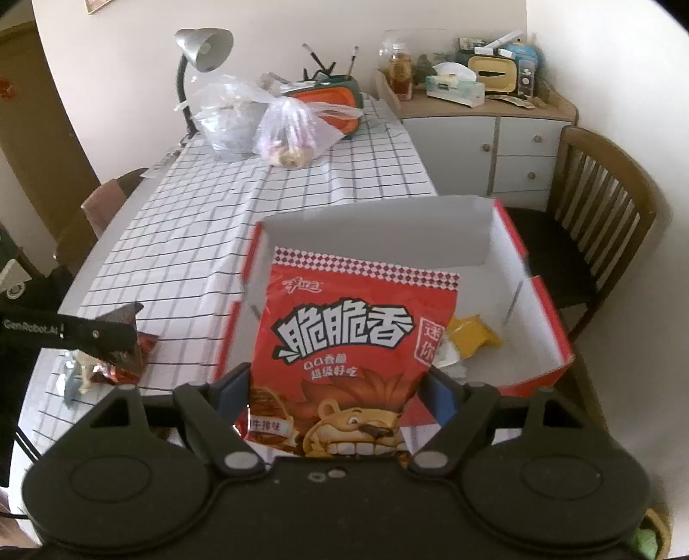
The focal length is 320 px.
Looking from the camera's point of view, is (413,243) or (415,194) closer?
(413,243)

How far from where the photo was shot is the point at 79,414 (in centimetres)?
33.0

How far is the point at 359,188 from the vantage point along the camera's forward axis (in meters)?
0.564

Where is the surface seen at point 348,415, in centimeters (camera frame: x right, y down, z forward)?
(0.3, 4.6, 11.3)

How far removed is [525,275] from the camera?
10.33 inches

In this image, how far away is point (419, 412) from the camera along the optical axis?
245mm

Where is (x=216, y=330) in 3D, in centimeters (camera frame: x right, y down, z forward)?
(-16.3, 4.9, 40.0)

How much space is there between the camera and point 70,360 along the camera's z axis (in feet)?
1.106

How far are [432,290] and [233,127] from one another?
750mm

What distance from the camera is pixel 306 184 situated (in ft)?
1.987

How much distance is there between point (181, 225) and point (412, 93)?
77.0cm

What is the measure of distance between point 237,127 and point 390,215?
0.554m

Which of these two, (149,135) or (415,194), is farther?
(149,135)

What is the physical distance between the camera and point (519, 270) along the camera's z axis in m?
0.275

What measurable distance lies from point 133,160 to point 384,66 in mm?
1053

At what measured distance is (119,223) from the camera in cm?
66.9

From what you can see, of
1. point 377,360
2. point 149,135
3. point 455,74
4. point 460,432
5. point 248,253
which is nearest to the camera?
point 460,432

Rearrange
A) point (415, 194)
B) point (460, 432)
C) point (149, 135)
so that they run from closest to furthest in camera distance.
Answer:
1. point (460, 432)
2. point (415, 194)
3. point (149, 135)

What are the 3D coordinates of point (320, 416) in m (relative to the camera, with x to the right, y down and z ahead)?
(-0.007, 0.046, 0.115)

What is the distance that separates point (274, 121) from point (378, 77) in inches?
18.84

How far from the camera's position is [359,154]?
0.658 m

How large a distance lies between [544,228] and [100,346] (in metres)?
1.120
